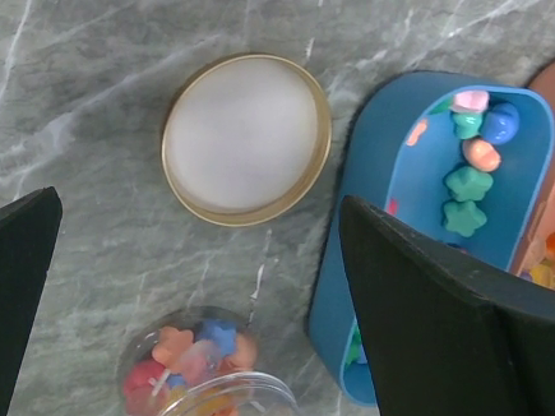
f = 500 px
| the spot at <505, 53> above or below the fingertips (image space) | above |
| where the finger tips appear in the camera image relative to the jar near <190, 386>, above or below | above |
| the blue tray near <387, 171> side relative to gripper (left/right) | right |
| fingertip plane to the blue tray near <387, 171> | 2.2in |
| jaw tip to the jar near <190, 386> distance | 5.0in |
